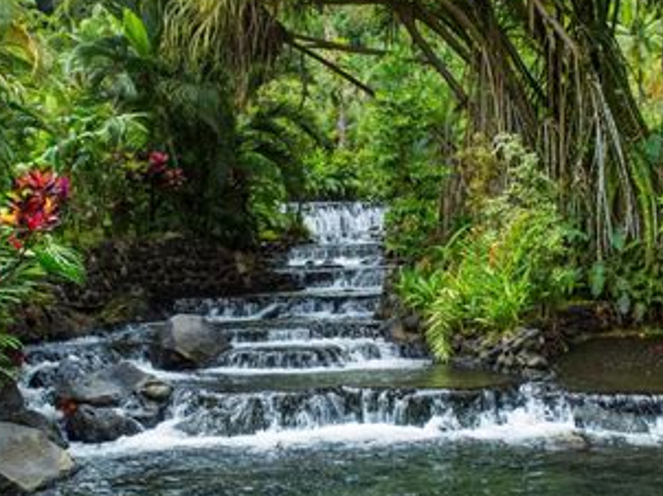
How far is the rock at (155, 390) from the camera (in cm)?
925.0
